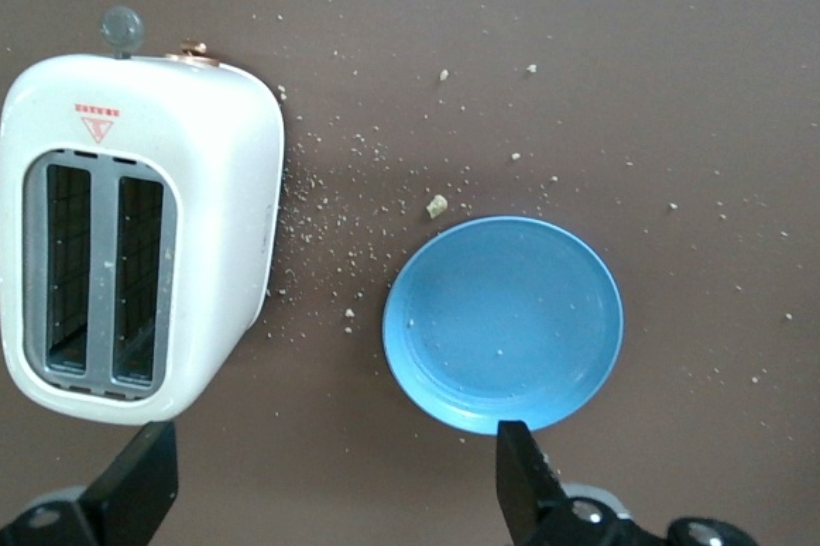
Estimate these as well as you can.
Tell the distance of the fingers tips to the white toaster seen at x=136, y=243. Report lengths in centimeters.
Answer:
22.8 cm
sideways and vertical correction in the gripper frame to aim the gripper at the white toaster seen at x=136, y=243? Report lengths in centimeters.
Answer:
left 13.7 cm, up 3.6 cm
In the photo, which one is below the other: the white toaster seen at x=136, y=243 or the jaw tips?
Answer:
the jaw tips
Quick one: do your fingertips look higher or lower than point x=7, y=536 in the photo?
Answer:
higher
